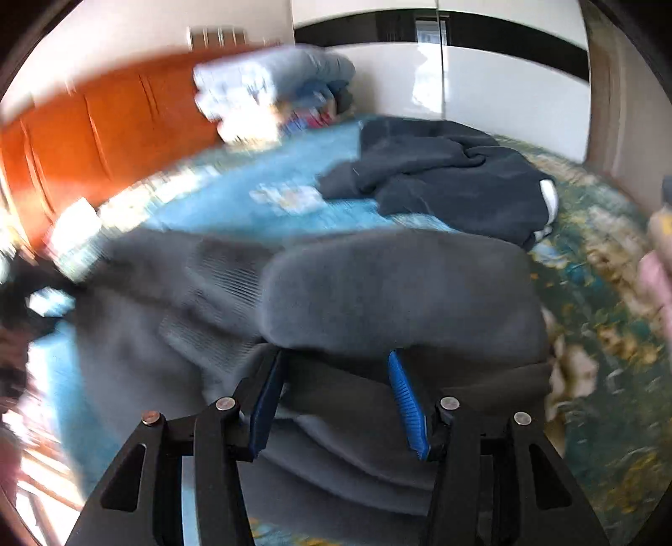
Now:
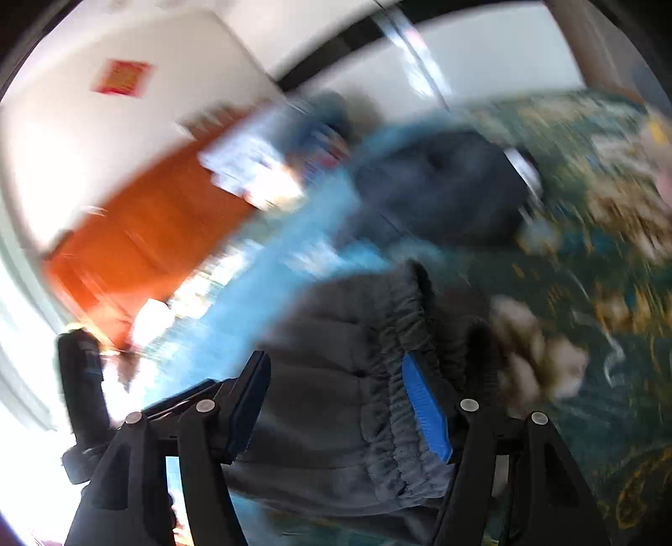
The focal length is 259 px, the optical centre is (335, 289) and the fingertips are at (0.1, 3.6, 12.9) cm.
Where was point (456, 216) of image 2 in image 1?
[477, 210]
